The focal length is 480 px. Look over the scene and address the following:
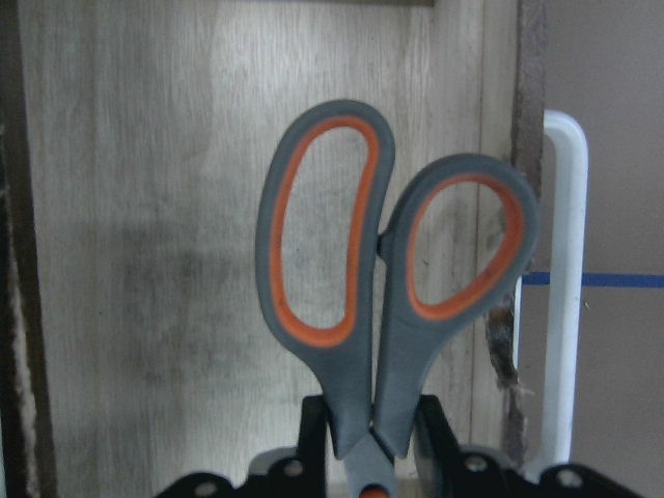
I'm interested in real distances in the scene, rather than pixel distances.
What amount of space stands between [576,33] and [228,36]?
0.251 metres

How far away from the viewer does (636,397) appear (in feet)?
1.193

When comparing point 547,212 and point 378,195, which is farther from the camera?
point 547,212

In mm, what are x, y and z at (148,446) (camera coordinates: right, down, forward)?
(-89, 95, 233)

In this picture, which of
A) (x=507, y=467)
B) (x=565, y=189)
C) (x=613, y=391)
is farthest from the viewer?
(x=613, y=391)

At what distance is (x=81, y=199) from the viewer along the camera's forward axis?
0.218 meters

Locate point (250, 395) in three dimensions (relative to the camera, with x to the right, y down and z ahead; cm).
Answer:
(-4.0, 7.0, 23.4)

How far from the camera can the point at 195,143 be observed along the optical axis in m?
0.219

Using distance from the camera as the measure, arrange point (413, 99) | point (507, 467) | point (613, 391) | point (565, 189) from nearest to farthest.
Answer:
point (507, 467)
point (565, 189)
point (413, 99)
point (613, 391)

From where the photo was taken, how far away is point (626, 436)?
1.205 ft

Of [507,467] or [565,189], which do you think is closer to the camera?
[507,467]

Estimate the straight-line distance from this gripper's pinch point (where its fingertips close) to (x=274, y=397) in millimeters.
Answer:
86

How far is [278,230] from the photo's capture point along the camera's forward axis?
5.71 inches

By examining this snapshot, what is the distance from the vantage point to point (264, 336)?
23.1cm

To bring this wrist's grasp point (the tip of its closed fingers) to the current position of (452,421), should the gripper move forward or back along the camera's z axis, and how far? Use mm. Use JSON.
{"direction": "forward", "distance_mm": 53}

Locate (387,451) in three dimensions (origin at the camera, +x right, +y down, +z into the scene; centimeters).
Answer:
(1.7, 6.1, 14.7)

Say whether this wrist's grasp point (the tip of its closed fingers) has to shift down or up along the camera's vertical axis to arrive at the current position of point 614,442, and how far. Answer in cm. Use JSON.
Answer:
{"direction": "down", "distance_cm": 8.9}

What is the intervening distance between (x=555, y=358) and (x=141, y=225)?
19.4cm

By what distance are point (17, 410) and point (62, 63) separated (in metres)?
0.148

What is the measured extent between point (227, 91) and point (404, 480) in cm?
18.3

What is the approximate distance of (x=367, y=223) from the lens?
0.140 meters

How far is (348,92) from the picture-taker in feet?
0.727

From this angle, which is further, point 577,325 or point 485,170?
point 577,325

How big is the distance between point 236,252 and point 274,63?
88 mm

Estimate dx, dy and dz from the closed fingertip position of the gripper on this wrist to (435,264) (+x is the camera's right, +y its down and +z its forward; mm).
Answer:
(37, -51, 71)

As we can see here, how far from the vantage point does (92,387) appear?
227 millimetres

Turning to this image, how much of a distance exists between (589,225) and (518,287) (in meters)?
0.199
